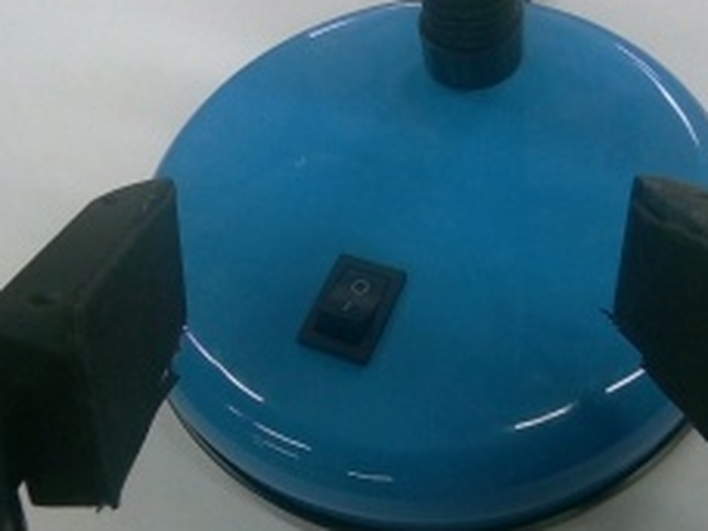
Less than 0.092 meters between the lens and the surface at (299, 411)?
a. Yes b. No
b. No
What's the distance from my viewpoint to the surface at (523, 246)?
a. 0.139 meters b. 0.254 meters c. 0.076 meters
a. 0.139 meters
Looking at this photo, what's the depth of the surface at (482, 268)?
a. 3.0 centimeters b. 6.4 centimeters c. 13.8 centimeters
c. 13.8 centimeters
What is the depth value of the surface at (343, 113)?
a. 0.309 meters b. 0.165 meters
b. 0.165 meters
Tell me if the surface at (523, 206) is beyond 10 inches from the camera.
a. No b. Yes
a. No
